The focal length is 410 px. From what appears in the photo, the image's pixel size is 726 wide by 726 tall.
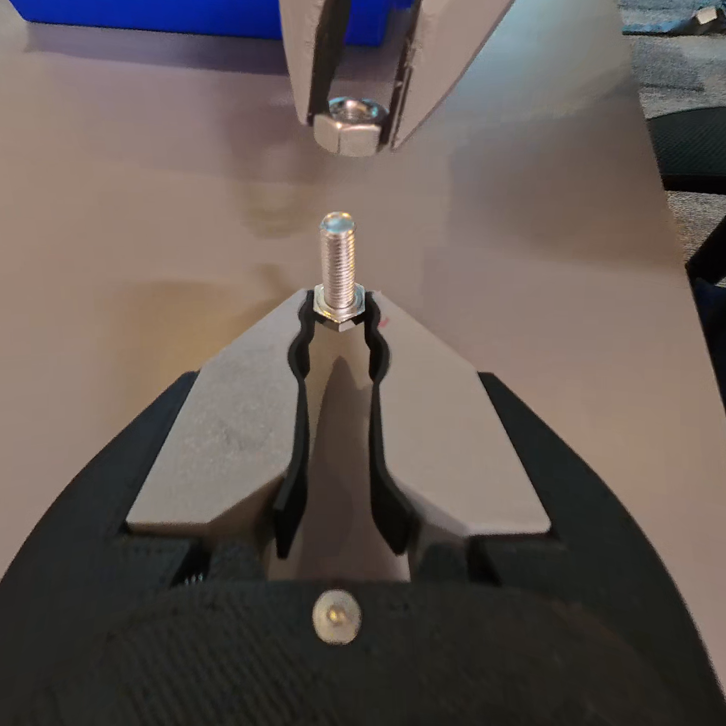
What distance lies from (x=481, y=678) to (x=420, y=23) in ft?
0.345

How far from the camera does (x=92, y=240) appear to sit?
198 millimetres

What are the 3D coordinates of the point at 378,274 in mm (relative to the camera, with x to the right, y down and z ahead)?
(7, -45, 197)

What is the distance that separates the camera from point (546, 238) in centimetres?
20.9

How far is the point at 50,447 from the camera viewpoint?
0.527 feet

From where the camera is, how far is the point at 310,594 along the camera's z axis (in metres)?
0.054

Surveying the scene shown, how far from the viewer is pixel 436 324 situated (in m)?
0.188

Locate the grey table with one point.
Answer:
[39,186]

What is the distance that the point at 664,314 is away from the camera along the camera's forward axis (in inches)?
7.64

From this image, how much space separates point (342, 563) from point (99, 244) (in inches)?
7.43

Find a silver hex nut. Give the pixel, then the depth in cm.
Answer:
(349, 131), 9.0 cm

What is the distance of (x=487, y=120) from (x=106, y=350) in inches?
9.67

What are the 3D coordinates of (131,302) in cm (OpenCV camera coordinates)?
(-11.0, -3.0, 18.6)

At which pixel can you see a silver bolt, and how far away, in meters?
(336,260), 0.106 meters

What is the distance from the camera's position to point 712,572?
156 millimetres

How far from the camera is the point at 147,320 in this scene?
183 mm

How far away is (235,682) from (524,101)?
1.002 ft
